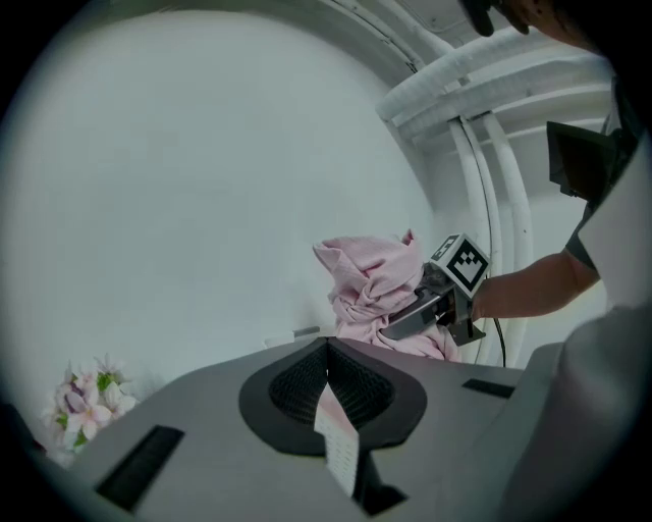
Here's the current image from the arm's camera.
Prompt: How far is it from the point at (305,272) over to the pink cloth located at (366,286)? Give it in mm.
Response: About 244 mm.

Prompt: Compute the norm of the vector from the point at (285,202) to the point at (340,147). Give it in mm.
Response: About 315 mm.

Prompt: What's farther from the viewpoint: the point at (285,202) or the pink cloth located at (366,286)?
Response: The point at (285,202).

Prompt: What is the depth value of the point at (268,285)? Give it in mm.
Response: About 351 mm.

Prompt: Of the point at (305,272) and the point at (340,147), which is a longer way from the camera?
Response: The point at (340,147).

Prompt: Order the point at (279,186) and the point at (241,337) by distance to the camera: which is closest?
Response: The point at (241,337).

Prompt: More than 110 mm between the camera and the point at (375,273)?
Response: Yes.

